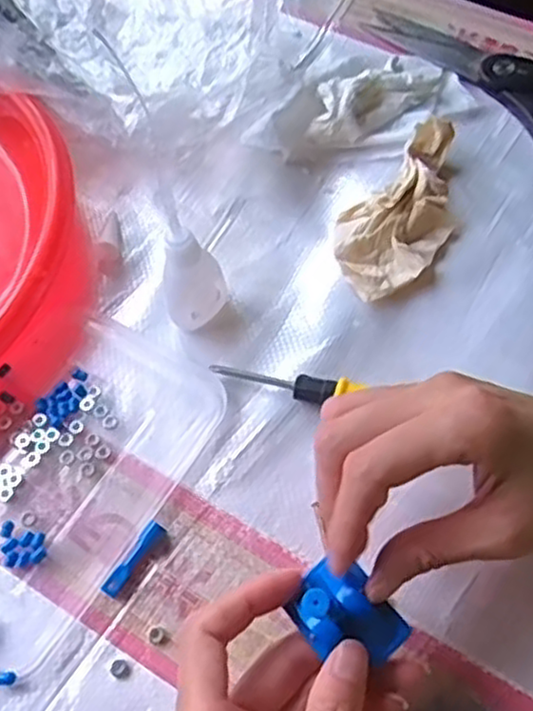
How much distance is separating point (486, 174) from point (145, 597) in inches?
12.20

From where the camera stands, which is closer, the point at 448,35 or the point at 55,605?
the point at 55,605

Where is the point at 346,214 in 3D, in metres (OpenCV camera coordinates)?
(0.047, -0.082, 0.432)

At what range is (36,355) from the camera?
0.406m

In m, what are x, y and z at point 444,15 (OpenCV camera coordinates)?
(0.127, -0.242, 0.528)

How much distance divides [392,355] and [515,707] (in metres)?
0.172

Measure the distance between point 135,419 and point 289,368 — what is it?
0.082m

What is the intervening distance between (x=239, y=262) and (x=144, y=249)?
0.185ft

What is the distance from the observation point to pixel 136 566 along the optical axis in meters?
0.343

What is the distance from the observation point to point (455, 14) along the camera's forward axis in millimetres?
528

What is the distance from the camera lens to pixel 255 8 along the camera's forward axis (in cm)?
44.8

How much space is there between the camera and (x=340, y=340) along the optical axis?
394 millimetres

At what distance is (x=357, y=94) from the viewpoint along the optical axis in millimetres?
458

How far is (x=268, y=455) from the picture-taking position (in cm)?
36.7

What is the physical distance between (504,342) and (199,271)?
0.535 feet

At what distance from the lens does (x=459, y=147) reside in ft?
1.506

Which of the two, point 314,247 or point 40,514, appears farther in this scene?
point 314,247

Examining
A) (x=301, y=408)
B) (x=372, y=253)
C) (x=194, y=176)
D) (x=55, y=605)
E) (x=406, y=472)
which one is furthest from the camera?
(x=194, y=176)

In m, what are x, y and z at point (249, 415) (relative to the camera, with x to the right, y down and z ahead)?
(-0.008, 0.030, 0.379)

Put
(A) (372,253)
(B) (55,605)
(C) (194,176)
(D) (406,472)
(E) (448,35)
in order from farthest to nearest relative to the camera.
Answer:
(E) (448,35) → (C) (194,176) → (A) (372,253) → (B) (55,605) → (D) (406,472)

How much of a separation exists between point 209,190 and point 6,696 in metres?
0.291

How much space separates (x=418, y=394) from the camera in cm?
28.3
